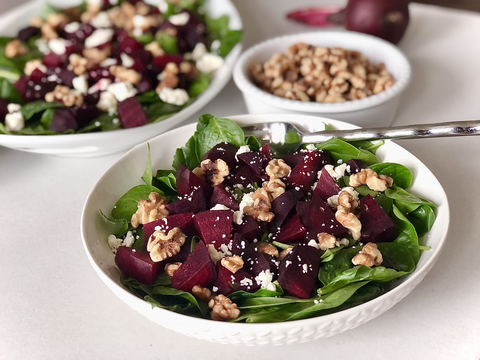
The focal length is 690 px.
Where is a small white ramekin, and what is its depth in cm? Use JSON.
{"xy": [337, 111], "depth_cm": 47.7}
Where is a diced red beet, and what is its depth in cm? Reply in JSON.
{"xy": [299, 271], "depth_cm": 35.3}
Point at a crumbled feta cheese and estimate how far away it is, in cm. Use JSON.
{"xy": [174, 96], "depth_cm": 52.1}
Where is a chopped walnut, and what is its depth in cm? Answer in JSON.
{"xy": [370, 180], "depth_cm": 39.2}
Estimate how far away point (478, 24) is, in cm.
66.5
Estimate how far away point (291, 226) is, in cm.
38.0
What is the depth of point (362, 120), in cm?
49.1
